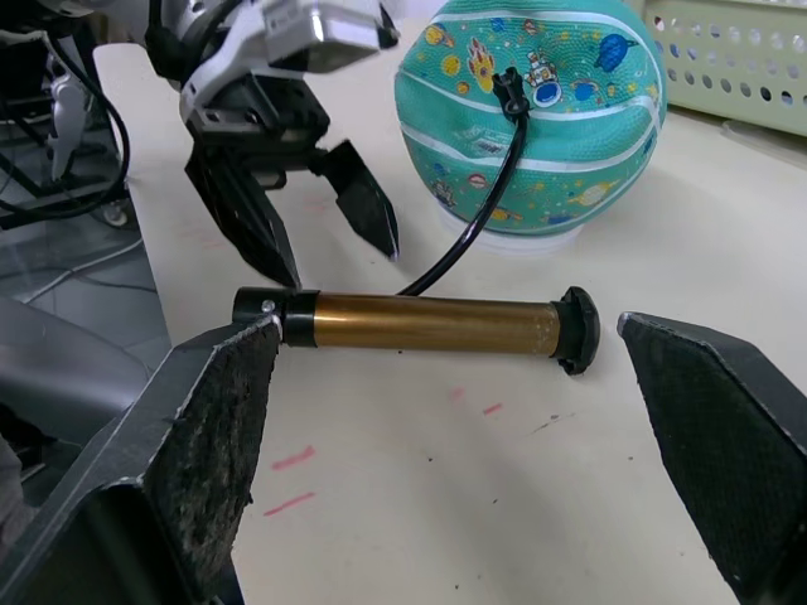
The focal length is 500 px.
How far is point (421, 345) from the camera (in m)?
0.250
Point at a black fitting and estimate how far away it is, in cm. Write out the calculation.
Position in the image: (578, 343)
Edges: (576, 288), (576, 374)
Size in pixels = 374 - 288 = 86 px
True size: about 4.5 cm
Distance = focal length * true size / size in pixels = 500 * 4.5 / 86 = 26.2 cm
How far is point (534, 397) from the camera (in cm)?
24.7
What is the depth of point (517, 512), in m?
0.202
